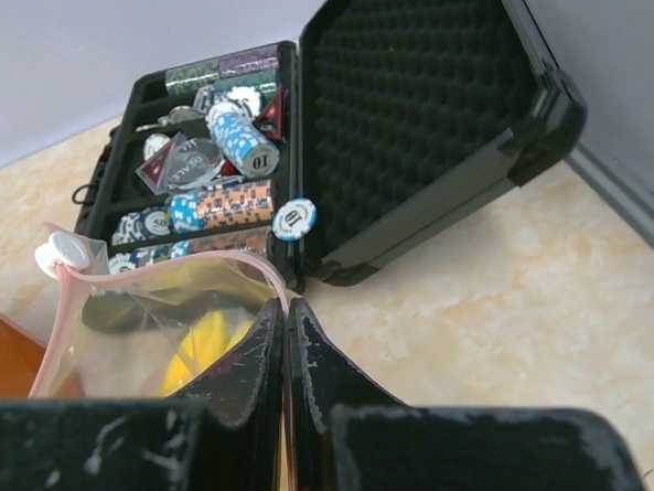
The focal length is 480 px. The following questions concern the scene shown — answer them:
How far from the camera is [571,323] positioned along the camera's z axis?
35.8cm

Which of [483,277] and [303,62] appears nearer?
[483,277]

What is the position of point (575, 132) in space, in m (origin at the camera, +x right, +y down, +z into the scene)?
(0.129, -0.059, 0.254)

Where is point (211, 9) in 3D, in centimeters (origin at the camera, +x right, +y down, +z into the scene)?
(-15.1, -30.7, 60.8)

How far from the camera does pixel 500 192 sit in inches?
11.24

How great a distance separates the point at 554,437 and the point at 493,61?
0.316 metres

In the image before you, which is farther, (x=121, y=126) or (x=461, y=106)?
(x=121, y=126)

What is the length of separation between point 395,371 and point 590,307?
15.1 cm

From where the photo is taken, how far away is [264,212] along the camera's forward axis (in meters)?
0.400

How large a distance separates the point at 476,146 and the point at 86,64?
538mm

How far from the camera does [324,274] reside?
0.355m

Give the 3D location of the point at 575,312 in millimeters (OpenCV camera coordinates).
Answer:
(183, 50, 361)

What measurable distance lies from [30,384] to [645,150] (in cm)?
54.1

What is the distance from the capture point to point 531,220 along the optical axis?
0.413 metres

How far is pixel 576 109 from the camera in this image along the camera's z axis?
0.249 m

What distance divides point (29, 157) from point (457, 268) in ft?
1.927

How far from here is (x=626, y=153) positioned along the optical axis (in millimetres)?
459

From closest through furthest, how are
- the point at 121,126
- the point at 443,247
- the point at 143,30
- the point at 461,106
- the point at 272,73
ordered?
the point at 461,106 → the point at 443,247 → the point at 272,73 → the point at 121,126 → the point at 143,30

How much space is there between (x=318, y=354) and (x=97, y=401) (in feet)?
0.221

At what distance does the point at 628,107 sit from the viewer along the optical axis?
0.436 metres

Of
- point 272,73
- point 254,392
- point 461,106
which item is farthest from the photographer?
point 272,73

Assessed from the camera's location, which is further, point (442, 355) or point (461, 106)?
point (442, 355)

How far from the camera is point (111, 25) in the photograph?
58.0 centimetres
